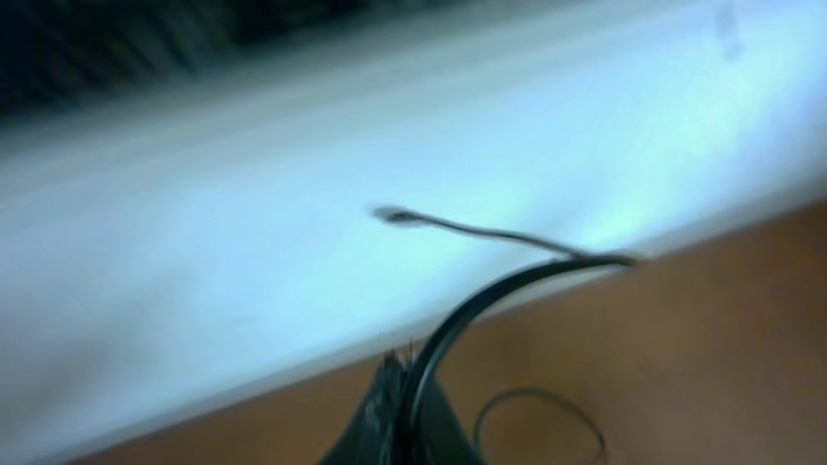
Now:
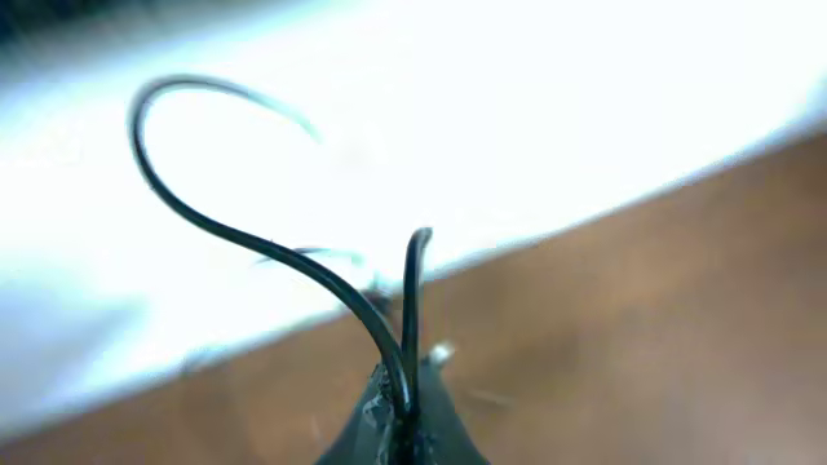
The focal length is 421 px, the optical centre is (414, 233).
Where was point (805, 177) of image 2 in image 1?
[795, 241]
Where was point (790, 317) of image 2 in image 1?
[786, 381]
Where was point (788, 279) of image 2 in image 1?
[783, 342]
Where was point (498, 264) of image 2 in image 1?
[500, 320]
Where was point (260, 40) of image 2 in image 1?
[287, 125]
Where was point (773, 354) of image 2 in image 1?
[772, 419]
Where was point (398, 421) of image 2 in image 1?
on the gripper
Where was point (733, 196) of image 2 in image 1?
[727, 258]
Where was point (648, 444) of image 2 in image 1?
out of view
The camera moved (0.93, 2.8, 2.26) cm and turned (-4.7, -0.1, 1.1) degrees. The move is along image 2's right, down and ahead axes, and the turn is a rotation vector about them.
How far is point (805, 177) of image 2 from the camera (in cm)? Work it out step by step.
Same point in image 1: (795, 241)
Lens distortion: small
Corrected for the turn = (795, 241) rotated by (4.7, 0.1, -1.1) degrees = (797, 199)
Parallax in y = 199 - 177 = 22 px
Pixels from centre = 199 - 233 = -34 px
Depth = (focal length × move down - pixels from centre × move ahead) / parallax = (421 × 2.8 - (-34) × 2.26) / 22 = (1178.8 - (-76.84)) / 22 = 1255.64 / 22 = 57.1 cm
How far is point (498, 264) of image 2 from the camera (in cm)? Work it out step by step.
Same point in image 1: (500, 320)
Lens distortion: small
Corrected for the turn = (500, 320) rotated by (4.7, 0.1, -1.1) degrees = (501, 283)
Parallax in y = 283 - 264 = 19 px
Pixels from centre = 283 - 233 = 50 px
Depth = (focal length × move down - pixels from centre × move ahead) / parallax = (421 × 2.8 - 50 × 2.26) / 19 = (1178.8 - 113) / 19 = 1065.8 / 19 = 56.1 cm
